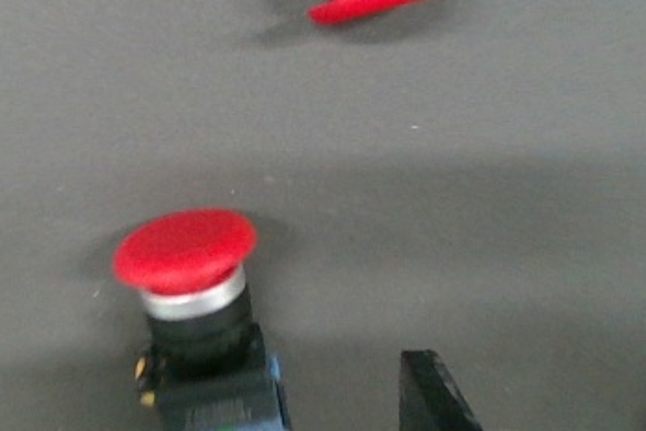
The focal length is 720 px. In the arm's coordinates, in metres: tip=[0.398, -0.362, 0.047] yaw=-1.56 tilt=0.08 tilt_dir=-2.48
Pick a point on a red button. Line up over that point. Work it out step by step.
Red button: at (197, 327)
Going straight down, the gripper lands at: (193, 348)
Error right in the picture ≈ 0.002 m
Error up in the picture ≈ 0.006 m
Picture right, in the arm's axes = (cos(yaw), sin(yaw)) = (cos(-1.56), sin(-1.56)) = (0.011, -1.000)
Picture up, in the arm's axes = (-sin(yaw), cos(yaw)) = (1.000, 0.011)
Move = error right * picture right + error up * picture up = 0.002 * (0.011, -1.000) + 0.006 * (1.000, 0.011) = (0.006, -0.002) m
Goal = tip + move = (0.398, -0.362) + (0.006, -0.002) = (0.404, -0.364) m
Distance to move = sqrt(0.006^2 + (-0.002)^2) = 0.006 m
Lined up already (within 0.02 m)? 0.006 < 0.02, so yes
